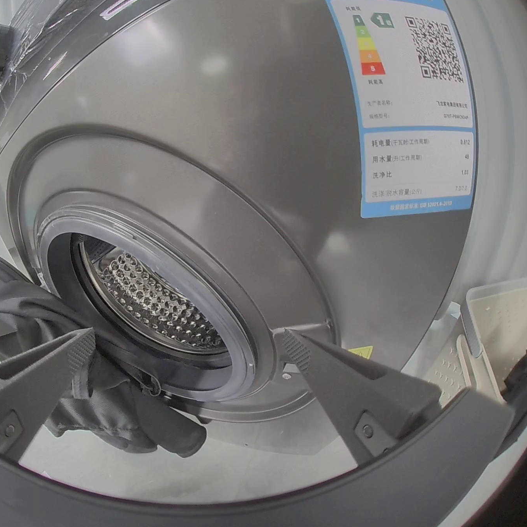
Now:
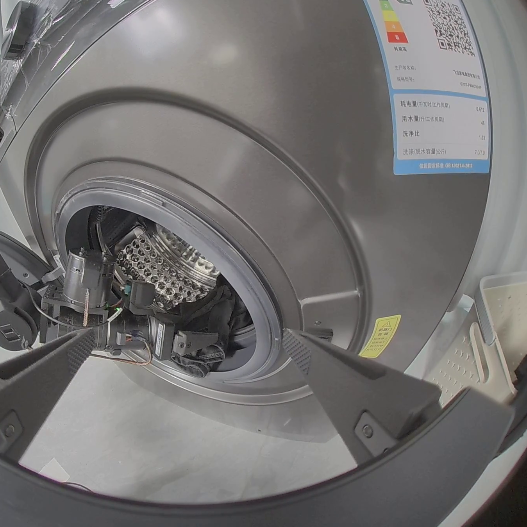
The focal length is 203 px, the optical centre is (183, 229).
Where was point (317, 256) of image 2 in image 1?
[284, 291]
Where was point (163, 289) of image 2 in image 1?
[149, 304]
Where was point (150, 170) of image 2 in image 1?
[122, 203]
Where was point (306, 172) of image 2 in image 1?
[270, 214]
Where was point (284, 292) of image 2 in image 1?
[255, 322]
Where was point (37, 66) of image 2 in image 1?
[14, 93]
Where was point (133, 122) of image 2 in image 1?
[105, 156]
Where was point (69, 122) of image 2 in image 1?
[46, 150]
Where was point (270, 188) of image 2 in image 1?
[236, 228]
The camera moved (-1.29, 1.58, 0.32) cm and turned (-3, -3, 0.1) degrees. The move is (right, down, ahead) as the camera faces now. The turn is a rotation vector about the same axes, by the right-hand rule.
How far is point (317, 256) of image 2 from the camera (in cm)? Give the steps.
Same point in image 1: (284, 291)
Lens distortion: too large to triangulate
Depth ≈ 11.0 cm
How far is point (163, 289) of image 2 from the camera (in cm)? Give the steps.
Same point in image 1: (149, 304)
Lens distortion: small
Corrected for the turn = (149, 304) rotated by (3, 3, -0.1) degrees = (160, 292)
Disparity in x = 160 − 163 = -3 px, too small to triangulate
Depth ≈ 46.8 cm
